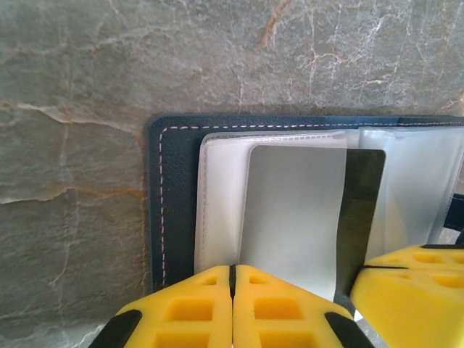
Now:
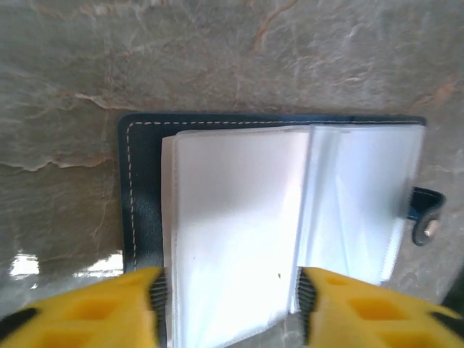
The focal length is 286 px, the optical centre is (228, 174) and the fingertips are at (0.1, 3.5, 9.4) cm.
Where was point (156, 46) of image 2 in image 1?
[133, 38]
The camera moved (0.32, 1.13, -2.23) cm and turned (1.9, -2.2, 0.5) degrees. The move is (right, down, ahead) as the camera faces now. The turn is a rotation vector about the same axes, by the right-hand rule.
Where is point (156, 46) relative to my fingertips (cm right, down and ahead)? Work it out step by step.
In image 1: (133, 38)
Lens distortion: small
Corrected for the turn = (133, 38) rotated by (-1.9, 2.2, -0.5) degrees = (145, 52)
Disparity in x = 145 - 156 = -11 px
Pixels from centre = 145 - 228 = -83 px
Depth = (focal length × move right - pixels from centre × move ahead) / disparity = (286 × 0.32 - (-83) × (-2.23)) / (-11) = (91.52 - 185.09) / (-11) = -93.57 / (-11) = 8.5 cm
Right of the camera = (x - centre x) × depth / focal length = (156 - 228) × 8.5 / 286 = -2.1 cm
Down from the camera = (y - centre y) × depth / focal length = (46 - 174) × 8.5 / 286 = -3.8 cm
Offset = (right, down, depth) - fingertips = (-2.1, -3.8, 8.5) - (0.1, 3.5, 9.4) = (-2.2, -7.3, -0.9) cm
Would the fingertips close on that exact spot? no
